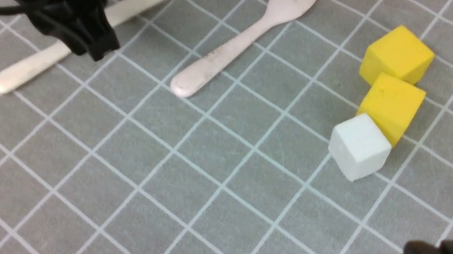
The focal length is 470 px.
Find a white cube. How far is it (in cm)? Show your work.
Position in the image: (359, 146)
Opposite edges: (336, 160), (382, 132)
Apparent span = √((382 - 336)² + (160 - 132)²) = 54 px
Real span ≈ 4.1 cm
Distance from the camera = focal length × real span / apparent span = 470 × 4.1 / 54 = 35.7 cm
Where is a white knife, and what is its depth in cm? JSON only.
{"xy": [120, 12], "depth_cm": 41.8}
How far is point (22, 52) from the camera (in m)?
0.406
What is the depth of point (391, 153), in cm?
37.5
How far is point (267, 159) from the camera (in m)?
0.365
